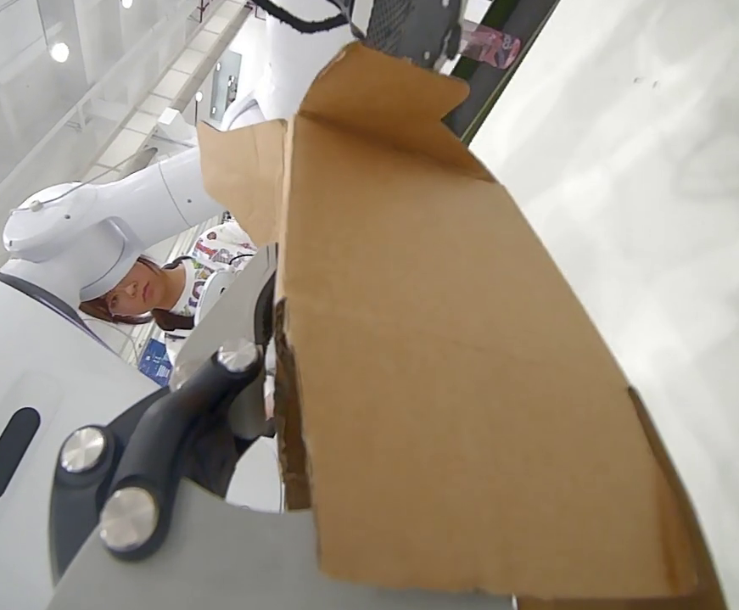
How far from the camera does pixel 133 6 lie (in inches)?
166.11

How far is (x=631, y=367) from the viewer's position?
286 millimetres

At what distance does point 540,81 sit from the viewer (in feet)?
1.37

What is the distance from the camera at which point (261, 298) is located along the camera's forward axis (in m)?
0.10

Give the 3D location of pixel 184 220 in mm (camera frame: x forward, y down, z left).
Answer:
(477, -109, 236)

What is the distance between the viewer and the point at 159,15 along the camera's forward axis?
4.72 metres

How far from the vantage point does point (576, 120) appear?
36.1 centimetres

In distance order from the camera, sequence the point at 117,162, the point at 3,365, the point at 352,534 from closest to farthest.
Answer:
the point at 352,534, the point at 3,365, the point at 117,162

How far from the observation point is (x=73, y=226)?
0.41 metres

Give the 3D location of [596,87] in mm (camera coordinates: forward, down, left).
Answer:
(341, -187, -197)

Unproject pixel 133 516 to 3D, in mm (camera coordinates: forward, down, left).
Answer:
(56, 30, 33)

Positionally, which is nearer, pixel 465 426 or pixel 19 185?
pixel 465 426

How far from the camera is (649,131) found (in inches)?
11.29

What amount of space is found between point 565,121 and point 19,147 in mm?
5513

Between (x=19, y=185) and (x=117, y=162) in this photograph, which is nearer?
(x=19, y=185)

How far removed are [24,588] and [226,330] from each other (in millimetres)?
368

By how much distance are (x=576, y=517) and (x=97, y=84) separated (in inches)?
241.58

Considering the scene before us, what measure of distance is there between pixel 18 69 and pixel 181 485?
5.39m

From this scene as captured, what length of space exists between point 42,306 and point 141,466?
393 millimetres

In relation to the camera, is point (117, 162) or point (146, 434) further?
point (117, 162)

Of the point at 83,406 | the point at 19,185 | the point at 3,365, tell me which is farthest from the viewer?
the point at 19,185

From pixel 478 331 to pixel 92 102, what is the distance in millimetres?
6241

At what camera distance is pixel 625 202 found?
0.30 m
